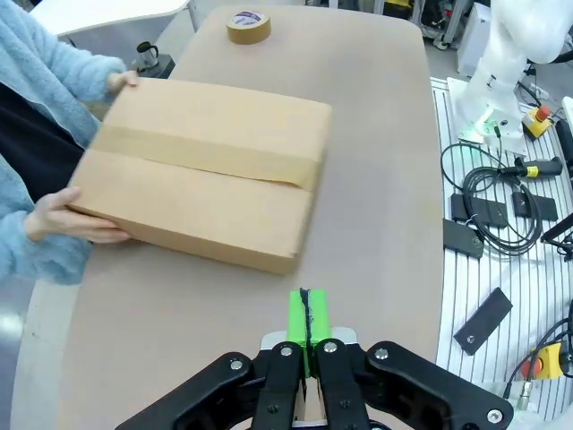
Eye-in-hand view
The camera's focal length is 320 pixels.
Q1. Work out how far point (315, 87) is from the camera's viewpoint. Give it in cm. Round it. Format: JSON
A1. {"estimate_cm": 63}

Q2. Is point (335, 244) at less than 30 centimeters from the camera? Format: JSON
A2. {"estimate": false}

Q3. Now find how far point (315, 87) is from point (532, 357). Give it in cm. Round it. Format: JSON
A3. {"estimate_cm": 73}

